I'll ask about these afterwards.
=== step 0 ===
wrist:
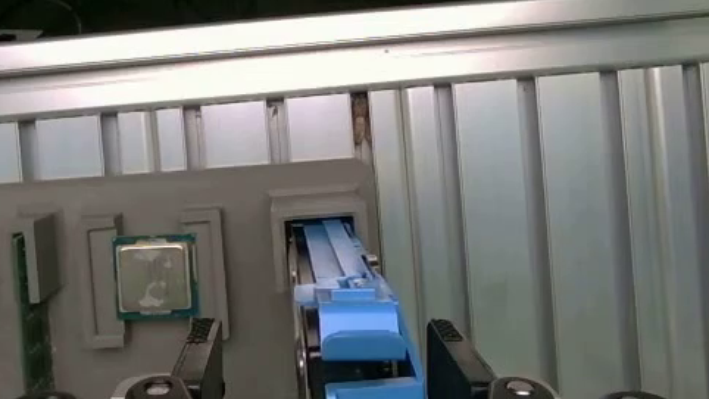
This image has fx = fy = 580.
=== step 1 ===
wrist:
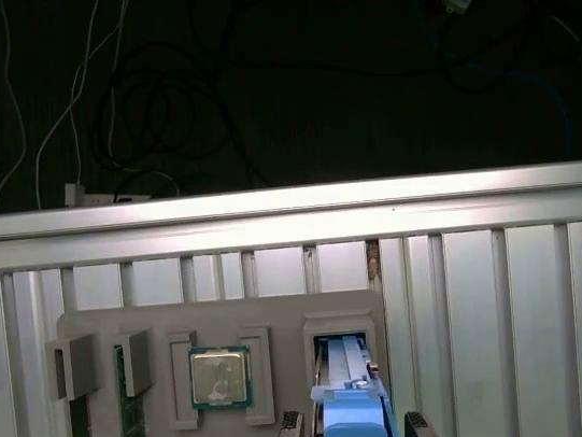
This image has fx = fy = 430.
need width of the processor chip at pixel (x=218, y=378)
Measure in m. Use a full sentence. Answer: The breadth of the processor chip at pixel (x=218, y=378) is about 0.036 meters.
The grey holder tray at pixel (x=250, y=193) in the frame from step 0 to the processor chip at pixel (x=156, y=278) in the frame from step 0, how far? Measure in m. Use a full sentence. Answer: The grey holder tray at pixel (x=250, y=193) in the frame from step 0 and the processor chip at pixel (x=156, y=278) in the frame from step 0 sit about 0.056 meters from each other.
